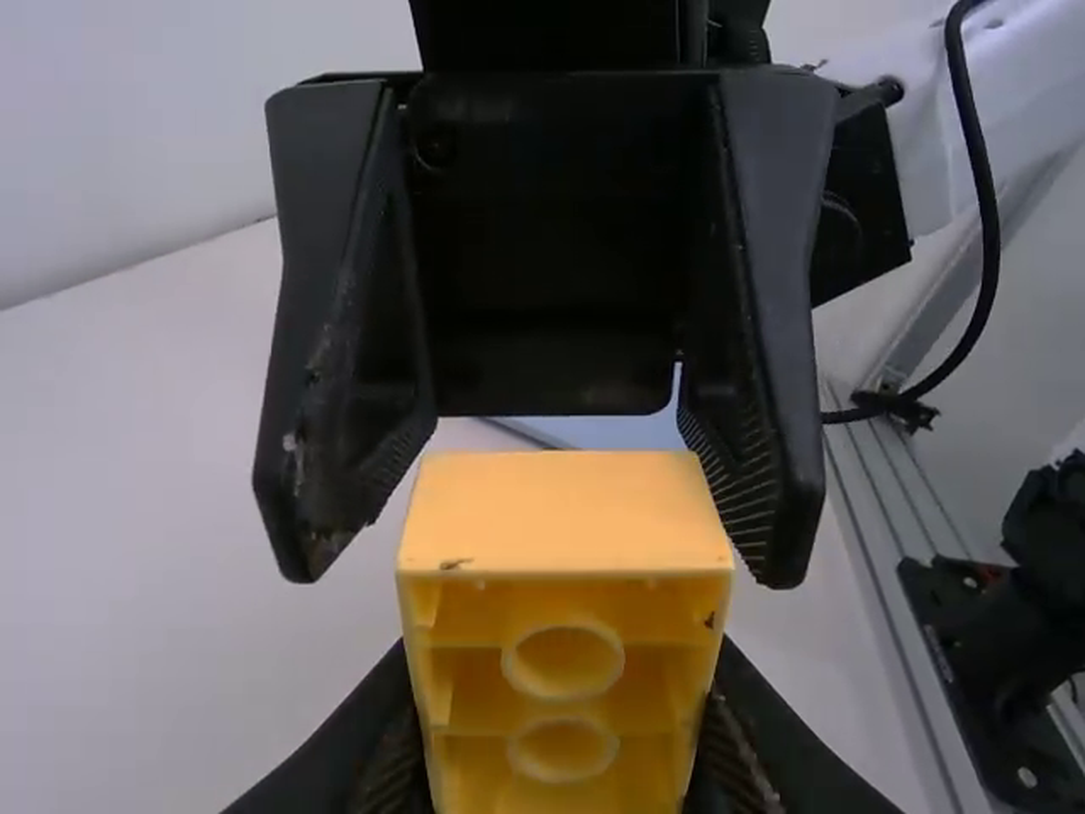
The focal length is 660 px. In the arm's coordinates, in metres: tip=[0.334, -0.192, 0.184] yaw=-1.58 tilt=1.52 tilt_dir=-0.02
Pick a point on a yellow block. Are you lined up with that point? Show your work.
Yellow block: pixel (568, 511)
Going straight down, the gripper lands at: (560, 653)
Gap right in the image ~ -0.009 m
Gap up in the image ~ -0.009 m (measured parallel to the ground, though from here the point appears above the landing spot)
Image right, in the arm's axes = (cos(yaw), sin(yaw)) = (cos(-1.58), sin(-1.58)) = (-0.009, -1.000)
Image up, in the arm's axes = (-sin(yaw), cos(yaw)) = (1.000, -0.009)
Move = gap right * image right + gap up * image up = -0.009 * (-0.009, -1.000) + (-0.009) * (1.000, -0.009) = (-0.009, 0.009) m
Goal = tip + move = (0.334, -0.192) + (-0.009, 0.009) = (0.325, -0.183) m
Length of the move = sqrt((-0.009)**2 + 0.009**2) = 0.013 m
Lined up (within 0.02 m)? 0.013 < 0.02, so yes
